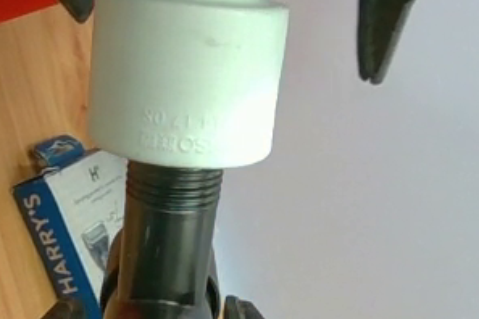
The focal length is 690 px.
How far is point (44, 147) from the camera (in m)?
0.509
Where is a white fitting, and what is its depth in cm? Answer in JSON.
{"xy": [187, 55], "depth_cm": 11.7}
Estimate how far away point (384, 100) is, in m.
0.651
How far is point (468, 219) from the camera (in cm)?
63.7
